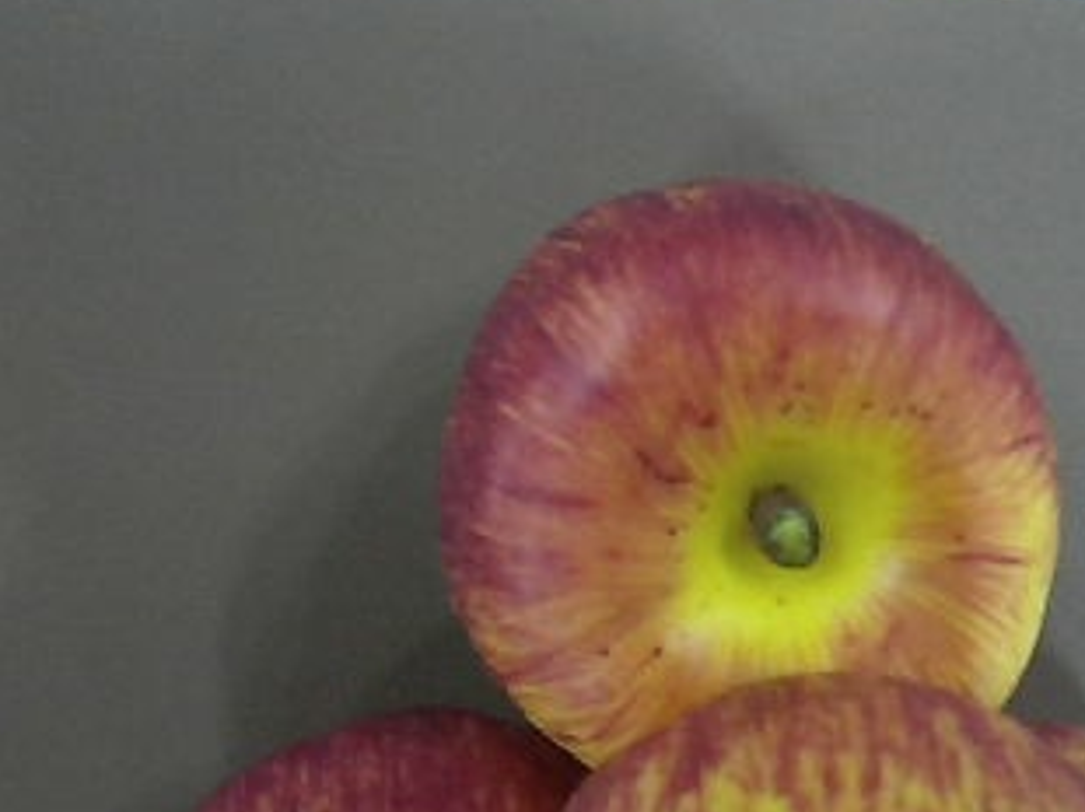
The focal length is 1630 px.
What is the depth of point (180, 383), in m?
0.216
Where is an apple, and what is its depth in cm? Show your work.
Position in the image: (747, 449)
Endpoints: (443, 502), (1045, 412)
Apparent size = √((1045 - 443)² + (502 - 412)²) = 609 px
True size ≈ 6.4 cm
Depth = focal length × true size / apparent size = 1630 × 6.4 / 609 = 17.1 cm
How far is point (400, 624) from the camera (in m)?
0.218
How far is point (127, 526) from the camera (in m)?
0.215
